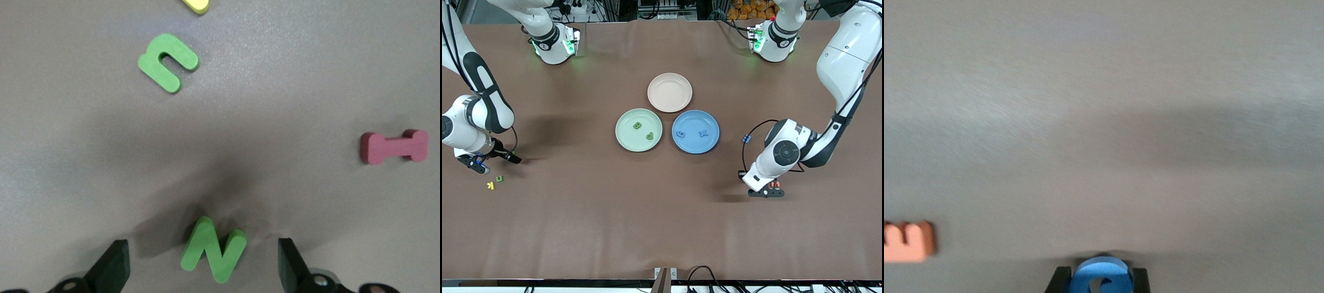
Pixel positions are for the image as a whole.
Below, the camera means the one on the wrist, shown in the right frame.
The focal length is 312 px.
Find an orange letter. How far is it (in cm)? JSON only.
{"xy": [900, 241], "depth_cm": 16.1}
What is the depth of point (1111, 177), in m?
0.159
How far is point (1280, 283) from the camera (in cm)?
16.6
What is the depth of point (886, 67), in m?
0.154
